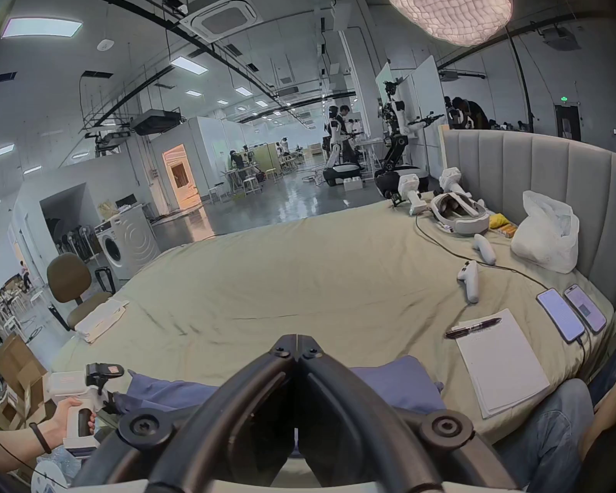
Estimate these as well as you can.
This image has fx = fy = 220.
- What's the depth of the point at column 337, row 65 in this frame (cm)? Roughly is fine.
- 551 cm
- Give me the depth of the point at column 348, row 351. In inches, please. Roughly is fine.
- 16 in
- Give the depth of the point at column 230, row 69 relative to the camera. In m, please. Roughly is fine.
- 5.28 m
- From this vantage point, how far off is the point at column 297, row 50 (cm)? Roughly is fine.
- 580 cm
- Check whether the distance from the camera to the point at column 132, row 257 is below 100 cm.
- no
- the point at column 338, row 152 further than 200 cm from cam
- yes
